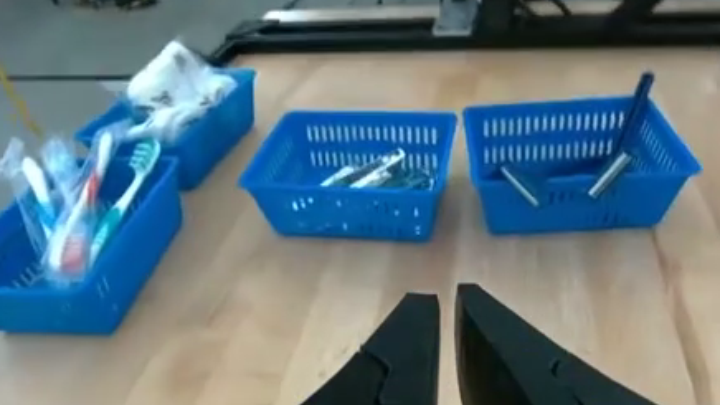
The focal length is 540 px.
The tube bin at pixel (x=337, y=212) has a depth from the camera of 397 millimetres.
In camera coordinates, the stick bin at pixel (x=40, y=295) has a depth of 339 millimetres.
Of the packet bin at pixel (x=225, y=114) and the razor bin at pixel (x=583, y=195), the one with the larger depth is the packet bin.
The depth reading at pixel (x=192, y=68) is 514 millimetres.
